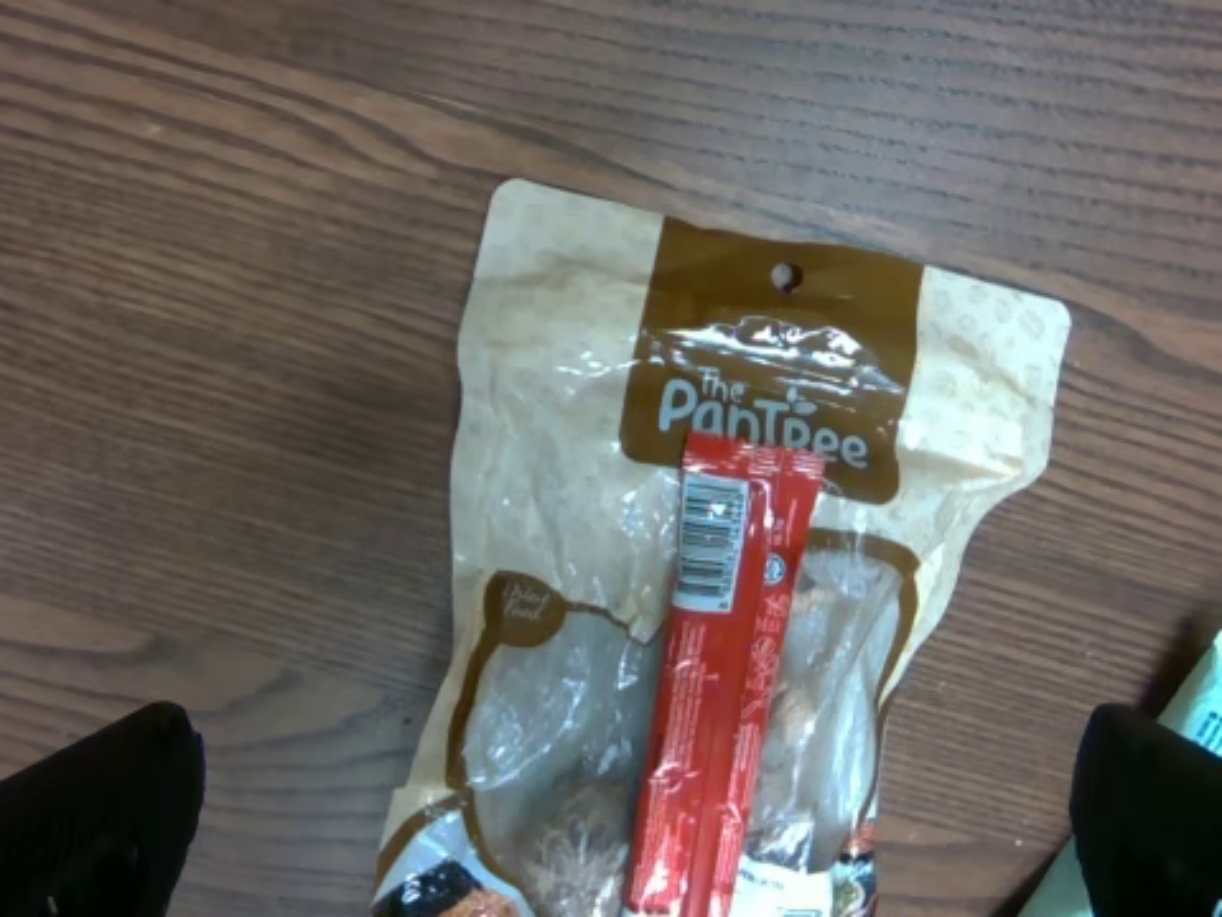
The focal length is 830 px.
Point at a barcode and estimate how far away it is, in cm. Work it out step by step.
Position in the image: (714, 495)
Endpoints: (704, 609), (717, 477)
Apparent size = √((717 − 704)² + (609 − 477)²) = 133 px
Real size ≈ 3.2 cm
Depth = focal length × real size / apparent size = 830 × 3.2 / 133 = 20.0 cm
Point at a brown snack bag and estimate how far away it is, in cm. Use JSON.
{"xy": [658, 327], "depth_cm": 20.2}
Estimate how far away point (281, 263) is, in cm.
21.8
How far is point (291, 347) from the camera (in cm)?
22.2
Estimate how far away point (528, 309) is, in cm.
20.5
